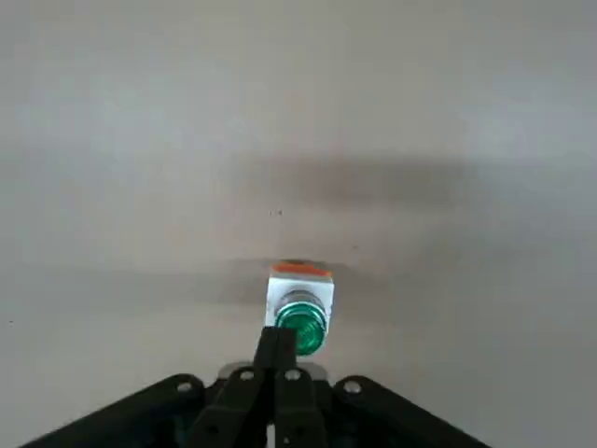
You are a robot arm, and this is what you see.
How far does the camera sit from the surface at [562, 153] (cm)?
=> About 23 centimeters
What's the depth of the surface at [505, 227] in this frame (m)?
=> About 0.24 meters
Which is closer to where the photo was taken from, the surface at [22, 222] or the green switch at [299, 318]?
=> The green switch at [299, 318]
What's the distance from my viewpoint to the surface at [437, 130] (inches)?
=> About 9 inches
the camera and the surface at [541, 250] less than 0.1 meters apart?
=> No
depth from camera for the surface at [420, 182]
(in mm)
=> About 235 millimeters
